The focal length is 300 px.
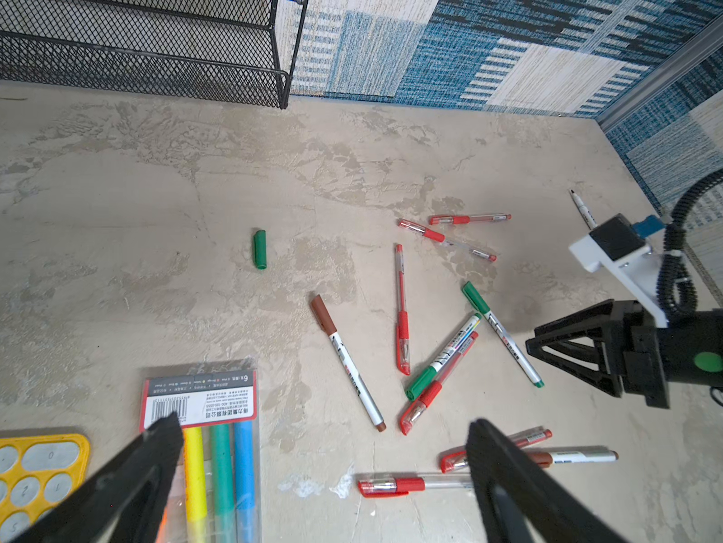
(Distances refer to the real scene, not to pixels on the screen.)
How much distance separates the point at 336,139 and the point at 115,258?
1.027 ft

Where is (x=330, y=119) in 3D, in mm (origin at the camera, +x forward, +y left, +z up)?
(451, 50, 215)

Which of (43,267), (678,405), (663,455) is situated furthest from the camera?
(678,405)

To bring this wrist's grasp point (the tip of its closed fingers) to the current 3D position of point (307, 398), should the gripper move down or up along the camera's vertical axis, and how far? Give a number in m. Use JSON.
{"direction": "down", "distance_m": 0.067}

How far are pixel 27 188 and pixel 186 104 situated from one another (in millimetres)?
196

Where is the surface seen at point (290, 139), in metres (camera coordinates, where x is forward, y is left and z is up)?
(0.407, 0.101, 0.171)

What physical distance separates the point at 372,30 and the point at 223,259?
0.365m

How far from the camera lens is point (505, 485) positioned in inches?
3.26

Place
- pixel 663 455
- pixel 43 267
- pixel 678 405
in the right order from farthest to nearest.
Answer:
pixel 678 405
pixel 663 455
pixel 43 267

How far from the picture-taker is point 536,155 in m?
0.602

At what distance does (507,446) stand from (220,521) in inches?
9.62

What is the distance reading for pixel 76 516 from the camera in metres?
0.055

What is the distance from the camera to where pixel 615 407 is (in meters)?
0.432

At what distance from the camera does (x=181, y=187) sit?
0.325 m

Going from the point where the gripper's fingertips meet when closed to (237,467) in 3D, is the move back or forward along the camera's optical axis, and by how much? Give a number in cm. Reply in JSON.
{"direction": "forward", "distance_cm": 14.6}

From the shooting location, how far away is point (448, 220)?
0.445 metres

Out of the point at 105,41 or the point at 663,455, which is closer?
the point at 105,41

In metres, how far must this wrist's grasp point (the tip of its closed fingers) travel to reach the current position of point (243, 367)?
0.216

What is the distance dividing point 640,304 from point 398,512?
0.291m

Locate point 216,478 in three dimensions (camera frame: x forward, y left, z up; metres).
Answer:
(0.234, 0.117, -0.155)

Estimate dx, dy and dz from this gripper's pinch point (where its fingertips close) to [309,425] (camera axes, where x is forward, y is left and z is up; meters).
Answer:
(0.190, 0.039, -0.087)

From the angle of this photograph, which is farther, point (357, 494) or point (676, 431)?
point (676, 431)

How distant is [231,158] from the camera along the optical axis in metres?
0.362

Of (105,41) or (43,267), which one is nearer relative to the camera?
(43,267)

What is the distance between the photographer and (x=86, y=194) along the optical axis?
11.19 inches

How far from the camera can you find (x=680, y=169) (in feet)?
2.187

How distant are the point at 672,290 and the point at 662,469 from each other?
10.68 inches
